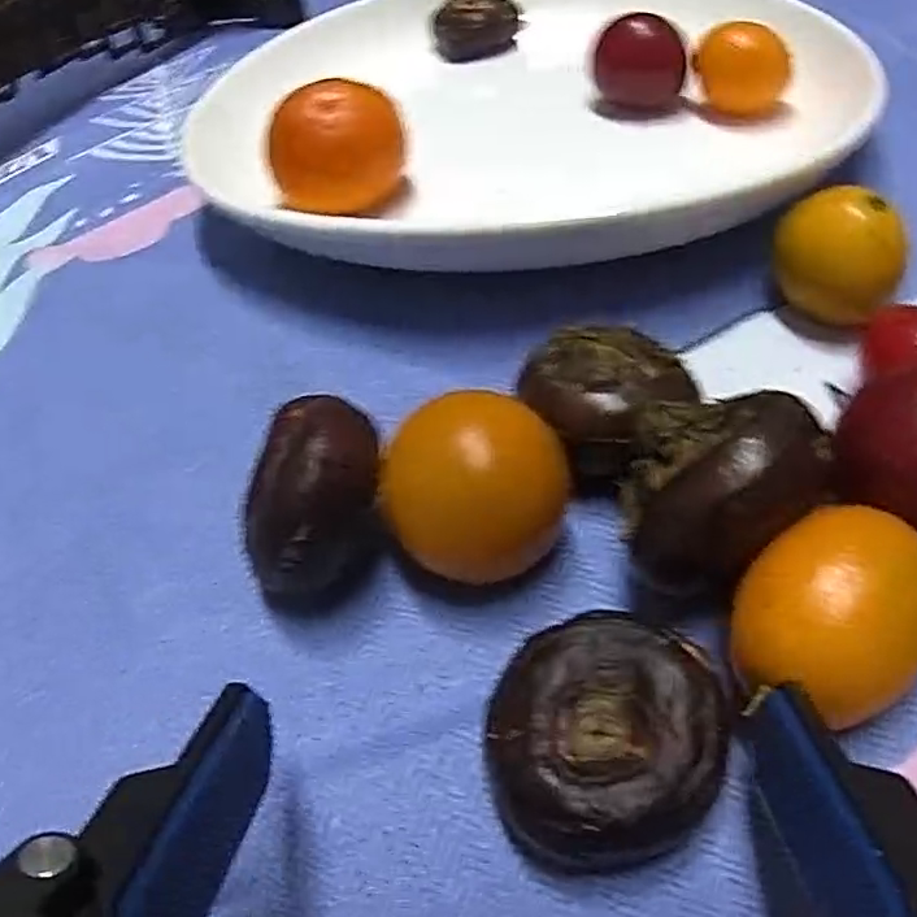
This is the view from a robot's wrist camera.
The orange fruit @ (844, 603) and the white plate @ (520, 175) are 19.0 cm apart.
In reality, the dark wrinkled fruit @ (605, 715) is 3.8 cm wide.
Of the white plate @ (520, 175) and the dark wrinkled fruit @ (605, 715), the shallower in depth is the dark wrinkled fruit.
